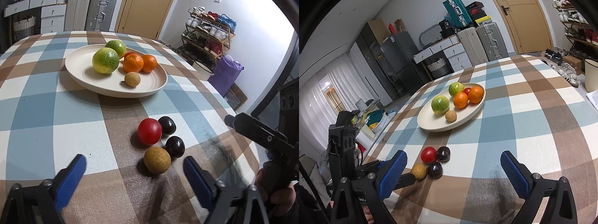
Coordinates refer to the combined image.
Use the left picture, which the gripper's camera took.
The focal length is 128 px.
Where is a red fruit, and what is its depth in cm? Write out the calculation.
Location: (149, 131)
Edges: (145, 144), (154, 118)
Size in the image = √((154 - 145)² + (144 - 118)²) = 28 px
Real size ≈ 3.7 cm
Distance = focal length · real size / size in the image = 128 · 3.7 / 28 = 16.9 cm
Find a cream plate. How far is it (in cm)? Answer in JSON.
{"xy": [75, 63], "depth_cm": 24.9}
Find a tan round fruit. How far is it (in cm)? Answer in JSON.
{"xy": [157, 160], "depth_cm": 13.7}
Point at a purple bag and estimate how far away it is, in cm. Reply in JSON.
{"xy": [225, 73], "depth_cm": 121.3}
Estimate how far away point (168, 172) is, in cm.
15.9
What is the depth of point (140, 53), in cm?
33.5
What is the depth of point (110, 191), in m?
0.12
